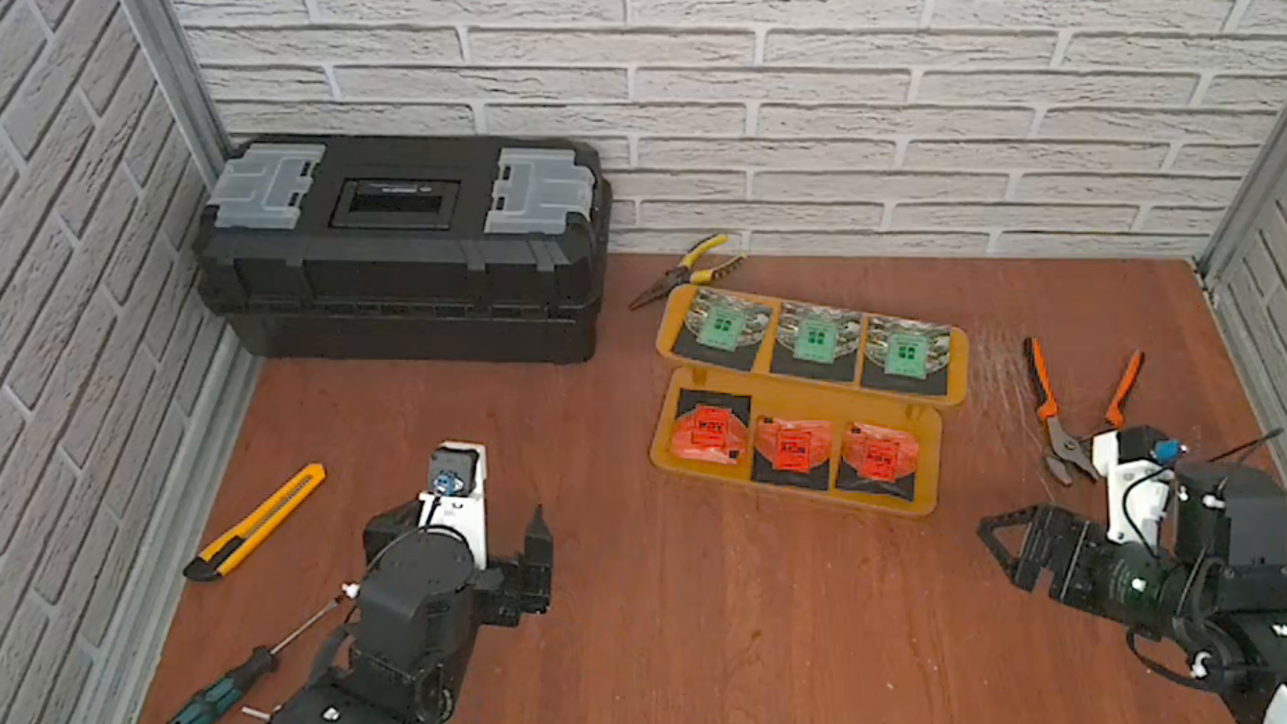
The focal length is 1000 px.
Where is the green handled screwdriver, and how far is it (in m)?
(229, 687), 0.869 m
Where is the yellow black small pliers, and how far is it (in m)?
(696, 266), 1.219 m
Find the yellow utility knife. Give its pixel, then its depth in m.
(283, 507), 0.997 m
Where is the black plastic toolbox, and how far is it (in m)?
(435, 248), 1.009 m
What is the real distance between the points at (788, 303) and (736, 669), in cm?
35.0
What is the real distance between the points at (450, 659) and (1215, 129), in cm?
99.7
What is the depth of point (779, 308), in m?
0.990
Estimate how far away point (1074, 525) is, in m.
0.737
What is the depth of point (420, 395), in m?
1.106
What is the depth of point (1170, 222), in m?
1.227
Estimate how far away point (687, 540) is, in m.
0.995
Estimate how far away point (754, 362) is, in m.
0.949
